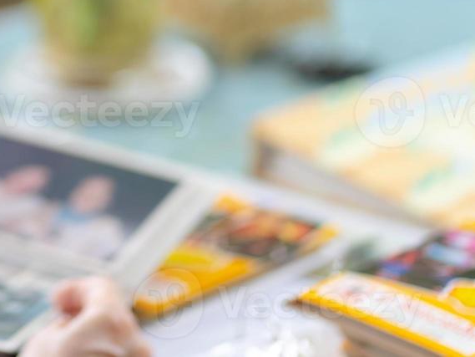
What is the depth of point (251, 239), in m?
2.511
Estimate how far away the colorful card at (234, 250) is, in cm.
249.3
